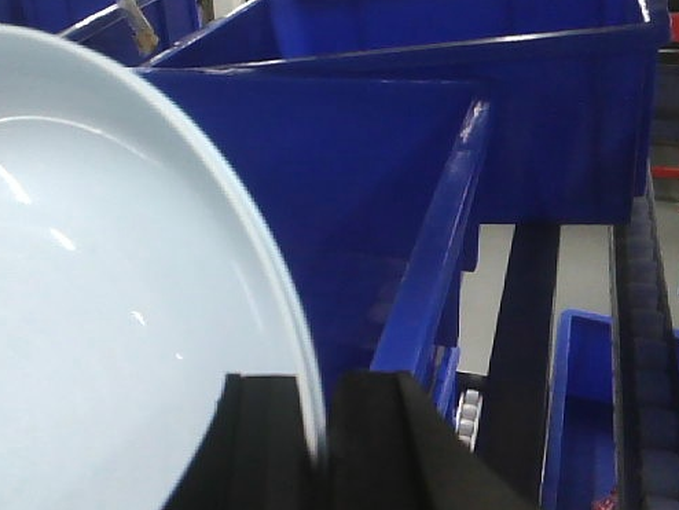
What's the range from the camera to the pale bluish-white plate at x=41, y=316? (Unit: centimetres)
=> approx. 15.8 cm
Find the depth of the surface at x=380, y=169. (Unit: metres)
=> approx. 0.590 m
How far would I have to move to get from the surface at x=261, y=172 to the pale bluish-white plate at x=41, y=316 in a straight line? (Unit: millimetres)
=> approx. 480 mm
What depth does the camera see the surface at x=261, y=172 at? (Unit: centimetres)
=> approx. 62.9 cm
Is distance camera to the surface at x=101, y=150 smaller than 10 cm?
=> no
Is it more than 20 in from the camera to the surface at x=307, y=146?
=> yes
